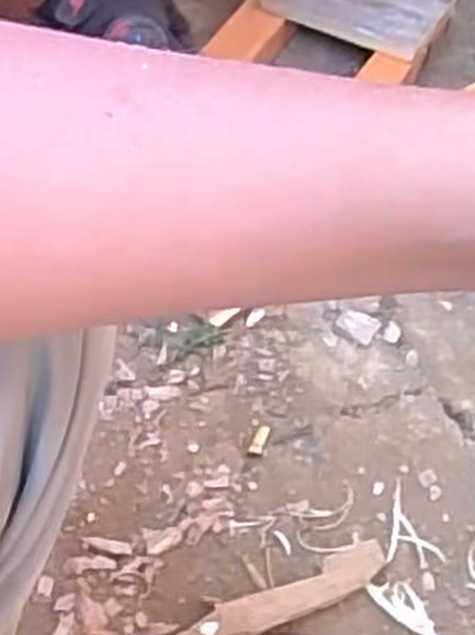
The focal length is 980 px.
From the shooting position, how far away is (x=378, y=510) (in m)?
0.763

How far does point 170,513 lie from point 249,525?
6.0 cm

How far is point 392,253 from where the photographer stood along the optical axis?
0.238 meters

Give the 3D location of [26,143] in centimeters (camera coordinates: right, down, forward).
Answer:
(-4.9, -4.0, 22.2)

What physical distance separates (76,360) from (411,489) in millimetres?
515

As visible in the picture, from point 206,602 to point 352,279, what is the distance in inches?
19.88

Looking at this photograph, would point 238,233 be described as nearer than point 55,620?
Yes

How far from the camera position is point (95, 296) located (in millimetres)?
241

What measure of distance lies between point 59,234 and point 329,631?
1.770 ft

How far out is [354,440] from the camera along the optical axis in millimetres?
798

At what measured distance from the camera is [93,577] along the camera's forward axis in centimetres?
71.3

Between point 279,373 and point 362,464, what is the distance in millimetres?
103

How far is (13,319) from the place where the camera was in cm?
24.5

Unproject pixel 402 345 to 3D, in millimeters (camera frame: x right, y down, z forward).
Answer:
(141, 23, 855)

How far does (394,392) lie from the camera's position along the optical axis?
0.829 metres

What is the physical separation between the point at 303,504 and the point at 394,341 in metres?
0.178

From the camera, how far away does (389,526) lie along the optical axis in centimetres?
75.5

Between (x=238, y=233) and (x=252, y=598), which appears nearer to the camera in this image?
(x=238, y=233)

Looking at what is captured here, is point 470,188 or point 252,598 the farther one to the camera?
point 252,598

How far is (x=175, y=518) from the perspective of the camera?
29.36 inches

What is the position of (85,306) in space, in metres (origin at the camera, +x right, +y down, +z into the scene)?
(-0.038, -0.003, 0.245)
